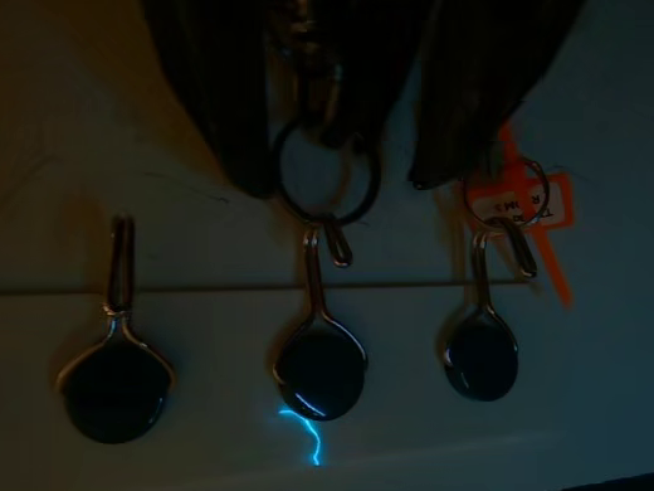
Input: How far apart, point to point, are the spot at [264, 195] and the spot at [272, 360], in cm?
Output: approximately 3.6 centimetres
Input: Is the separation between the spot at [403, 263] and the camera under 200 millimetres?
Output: yes
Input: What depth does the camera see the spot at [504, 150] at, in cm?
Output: approximately 12.4 centimetres
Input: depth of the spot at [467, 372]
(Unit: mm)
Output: approximately 126 millimetres
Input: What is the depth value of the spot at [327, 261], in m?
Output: approximately 0.111 metres
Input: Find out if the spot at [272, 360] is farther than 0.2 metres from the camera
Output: no
